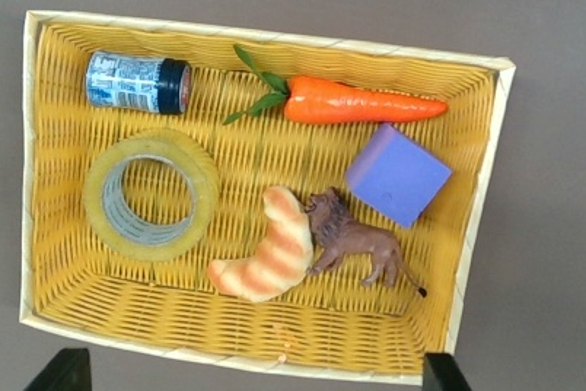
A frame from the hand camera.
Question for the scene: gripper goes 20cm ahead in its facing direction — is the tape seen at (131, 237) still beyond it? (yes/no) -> Yes
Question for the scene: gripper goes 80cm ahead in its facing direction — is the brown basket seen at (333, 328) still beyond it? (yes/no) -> No
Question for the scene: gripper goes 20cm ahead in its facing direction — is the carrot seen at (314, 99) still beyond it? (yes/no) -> Yes
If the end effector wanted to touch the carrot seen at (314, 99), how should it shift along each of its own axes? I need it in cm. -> 2.6 right / 7.3 up / 32.6 forward
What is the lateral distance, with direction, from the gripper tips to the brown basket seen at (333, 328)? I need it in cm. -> 4.6 right
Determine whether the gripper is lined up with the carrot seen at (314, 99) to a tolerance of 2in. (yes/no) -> No
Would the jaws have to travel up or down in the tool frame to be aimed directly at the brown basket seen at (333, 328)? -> down
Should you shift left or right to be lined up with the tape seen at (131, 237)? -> left
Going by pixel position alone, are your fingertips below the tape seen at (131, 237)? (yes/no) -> Yes
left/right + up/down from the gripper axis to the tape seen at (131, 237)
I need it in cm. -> 13.4 left / 4.7 down
